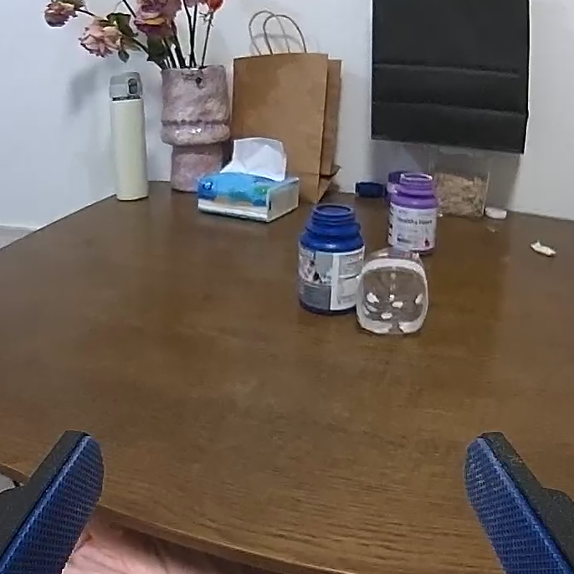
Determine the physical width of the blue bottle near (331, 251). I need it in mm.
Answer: roughly 61 mm
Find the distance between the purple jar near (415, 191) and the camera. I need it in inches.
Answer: roughly 24.4 in
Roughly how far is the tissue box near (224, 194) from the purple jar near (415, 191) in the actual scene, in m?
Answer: roughly 0.302 m
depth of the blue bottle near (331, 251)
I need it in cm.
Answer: roughly 47.2 cm
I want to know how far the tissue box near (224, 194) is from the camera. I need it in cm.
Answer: roughly 77.9 cm
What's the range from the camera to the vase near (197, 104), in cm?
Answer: roughly 86.9 cm
